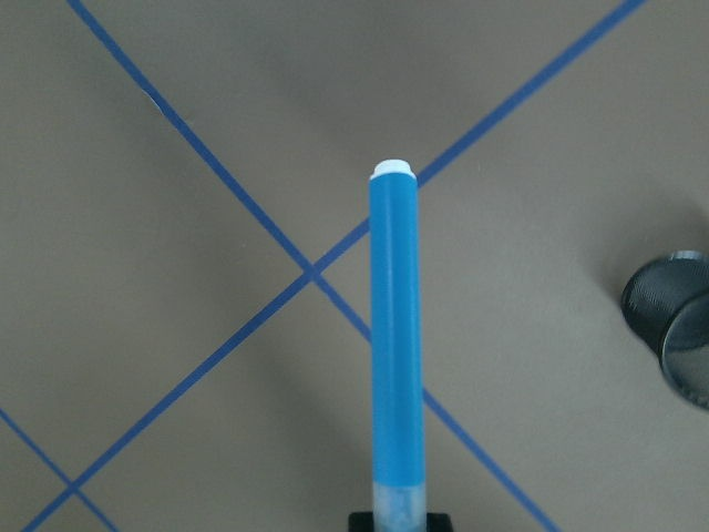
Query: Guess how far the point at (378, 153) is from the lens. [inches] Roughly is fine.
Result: roughly 17 in
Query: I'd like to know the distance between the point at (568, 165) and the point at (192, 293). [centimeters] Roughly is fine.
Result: roughly 34 cm
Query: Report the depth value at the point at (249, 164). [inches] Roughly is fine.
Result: roughly 17 in
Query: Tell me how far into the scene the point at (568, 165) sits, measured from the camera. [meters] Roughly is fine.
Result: roughly 0.39 m
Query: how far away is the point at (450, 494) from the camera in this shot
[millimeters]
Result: roughly 470 mm
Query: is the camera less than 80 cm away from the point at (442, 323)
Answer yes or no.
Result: yes
